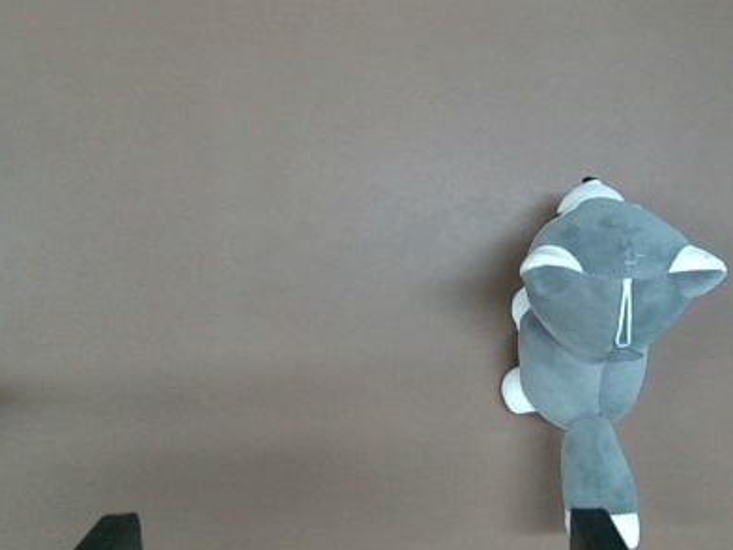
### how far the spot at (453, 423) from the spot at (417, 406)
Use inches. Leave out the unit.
1.3

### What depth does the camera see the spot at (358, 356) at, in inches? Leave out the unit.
24.8

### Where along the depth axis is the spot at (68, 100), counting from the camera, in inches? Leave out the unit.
24.9

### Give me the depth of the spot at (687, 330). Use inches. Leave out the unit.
24.6

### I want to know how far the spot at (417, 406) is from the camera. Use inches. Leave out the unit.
24.8

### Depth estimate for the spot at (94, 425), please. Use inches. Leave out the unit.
25.0

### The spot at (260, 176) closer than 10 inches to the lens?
no

